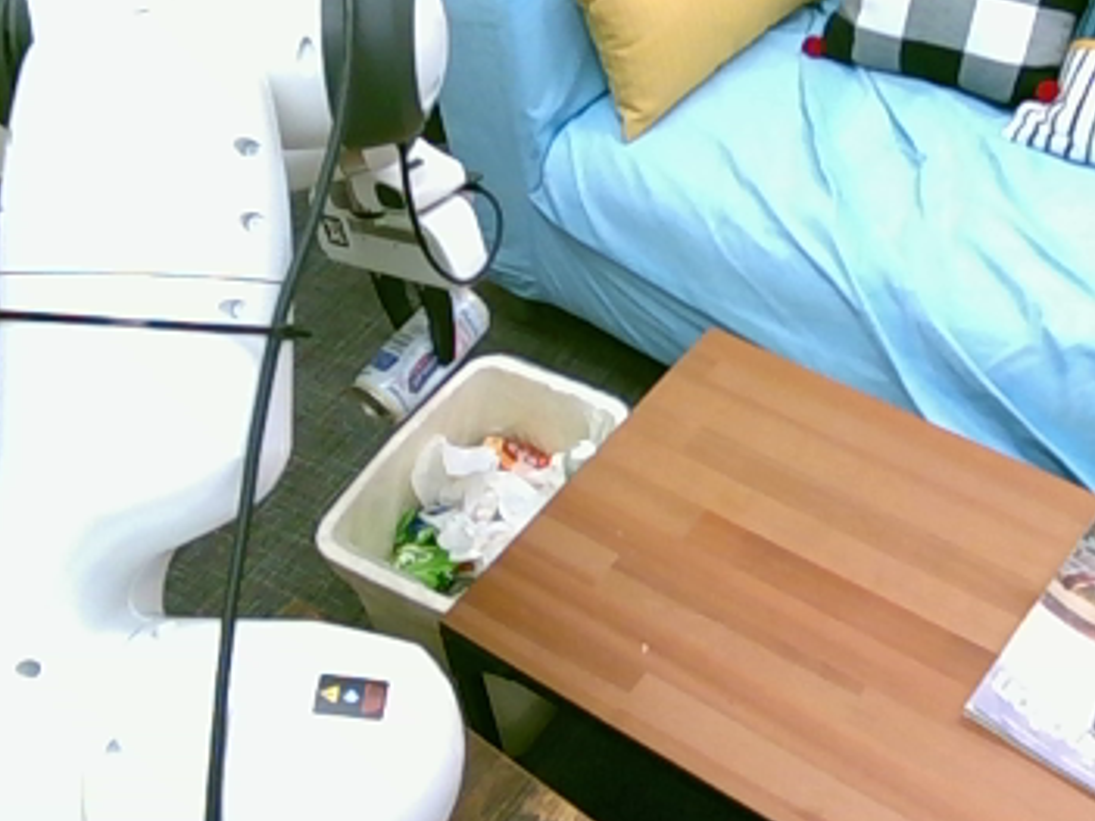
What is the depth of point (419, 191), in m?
1.04
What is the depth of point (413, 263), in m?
1.10
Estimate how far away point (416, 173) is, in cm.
105.3
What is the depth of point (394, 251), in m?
1.11
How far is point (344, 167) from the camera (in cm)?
96.4
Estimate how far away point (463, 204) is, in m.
1.07
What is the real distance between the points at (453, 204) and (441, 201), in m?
0.01
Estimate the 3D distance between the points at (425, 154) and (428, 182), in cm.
4.3
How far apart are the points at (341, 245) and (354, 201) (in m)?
0.11
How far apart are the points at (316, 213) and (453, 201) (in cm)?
17.4
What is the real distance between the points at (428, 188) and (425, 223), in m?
0.03
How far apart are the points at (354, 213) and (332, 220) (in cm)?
7.0
